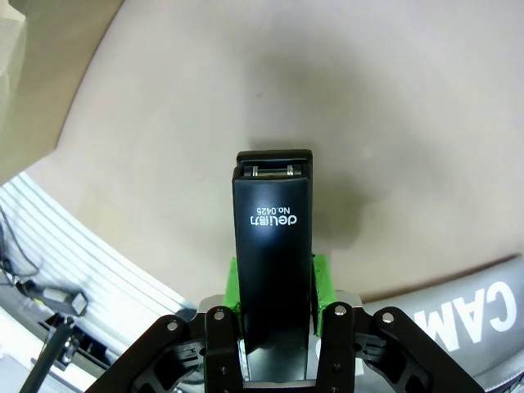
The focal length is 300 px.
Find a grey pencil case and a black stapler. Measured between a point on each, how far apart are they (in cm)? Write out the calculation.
Grey pencil case: pixel (484, 315), depth: about 15.3 cm
Black stapler: pixel (272, 245), depth: about 10.4 cm
Difference in the image plane: about 16.1 cm
Depth difference = 15.3 - 10.4 = 4.9 cm
Straight-line distance = sqrt(difference in the image plane^2 + depth difference^2) = sqrt(16.1^2 + 4.9^2) = 16.8 cm
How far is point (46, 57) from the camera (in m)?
0.095
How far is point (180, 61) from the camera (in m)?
0.135
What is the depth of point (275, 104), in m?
0.141
